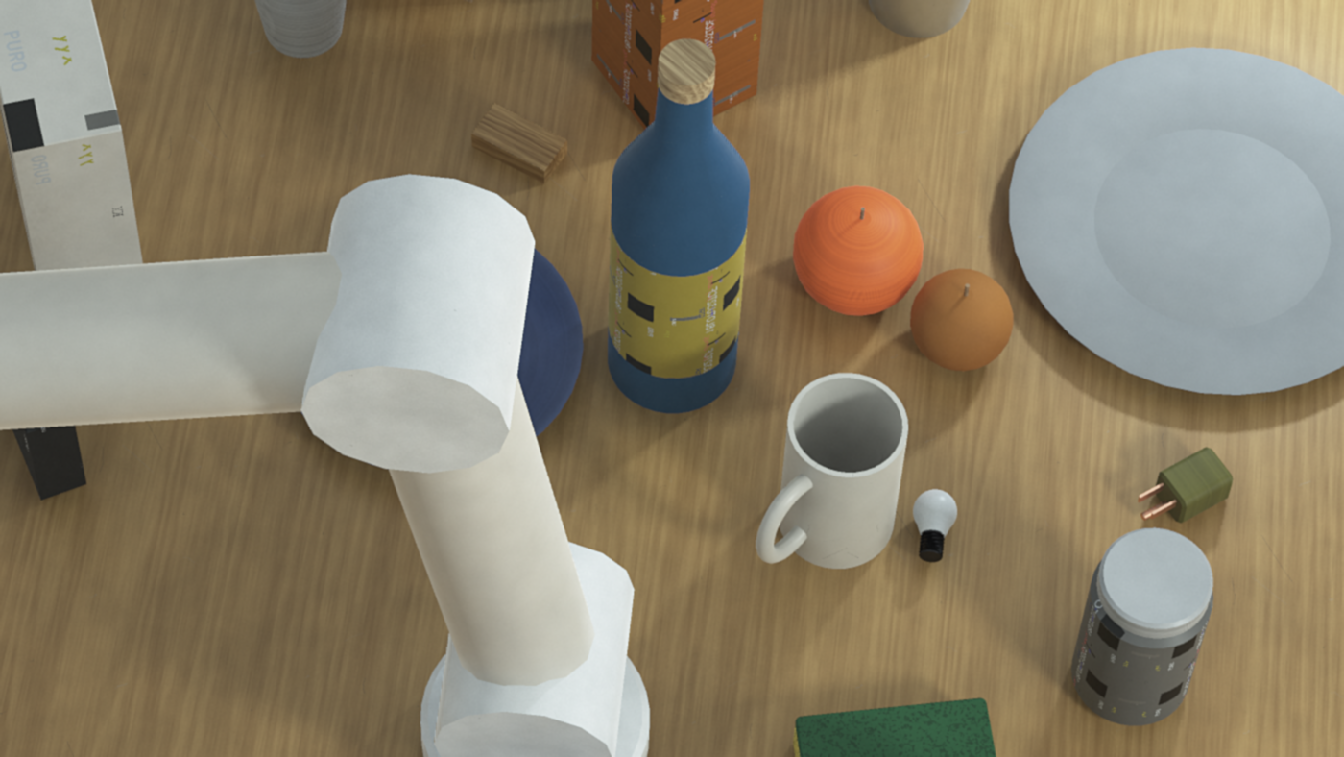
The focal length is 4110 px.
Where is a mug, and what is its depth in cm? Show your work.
Location: (831, 500)
Edge pixels: (783, 460), (898, 490)
Size in the image = √((898 - 783)² + (490 - 460)²) = 119 px
Actual size ≈ 6.7 cm
Depth = focal length · actual size / size in the image = 4110 · 6.7 / 119 = 231.4 cm
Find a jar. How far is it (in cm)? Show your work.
Location: (1142, 626)
Edge pixels: (1084, 610), (1201, 643)
Size in the image = √((1201 - 1084)² + (643 - 610)²) = 122 px
Actual size ≈ 6.6 cm
Depth = focal length · actual size / size in the image = 4110 · 6.6 / 122 = 222.3 cm
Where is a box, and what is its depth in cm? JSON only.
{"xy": [64, 136], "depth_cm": 220.0}
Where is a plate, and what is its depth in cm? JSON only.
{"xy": [1190, 219], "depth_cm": 246.9}
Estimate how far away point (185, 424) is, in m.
2.383
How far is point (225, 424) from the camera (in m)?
2.383
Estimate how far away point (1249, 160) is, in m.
2.492
